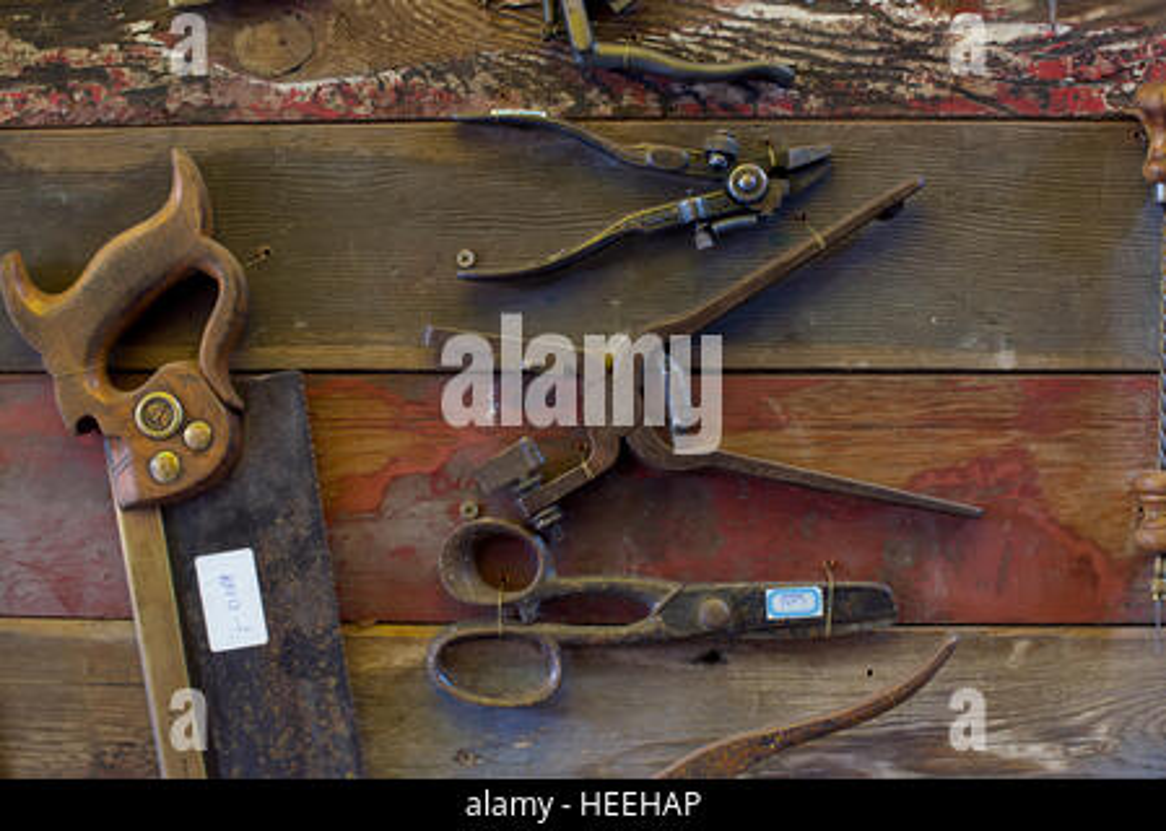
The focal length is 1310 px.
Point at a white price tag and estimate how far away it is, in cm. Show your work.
Location: (232, 601)
Opposite edges: (222, 554), (240, 647)
Apparent size = sqrt((240 - 222)^2 + (647 - 554)^2) = 95 px
Actual size ≈ 4.8 cm
Depth = focal length * actual size / apparent size = 1310 * 4.8 / 95 = 66.2 cm
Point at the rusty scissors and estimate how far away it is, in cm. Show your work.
Location: (650, 627)
Opposite edges: (432, 642), (894, 606)
Apparent size = sqrt((894 - 432)^2 + (642 - 606)^2) = 463 px
Actual size ≈ 22.8 cm
Depth = focal length * actual size / apparent size = 1310 * 22.8 / 463 = 64.5 cm
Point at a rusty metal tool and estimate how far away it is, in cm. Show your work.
Location: (650, 440)
Opposite edges: (484, 492), (920, 185)
Apparent size = sqrt((920 - 484)^2 + (492 - 185)^2) = 533 px
Actual size ≈ 25.8 cm
Depth = focal length * actual size / apparent size = 1310 * 25.8 / 533 = 63.4 cm
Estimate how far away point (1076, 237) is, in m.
0.653
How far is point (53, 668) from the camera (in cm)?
67.6
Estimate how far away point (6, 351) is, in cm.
66.7
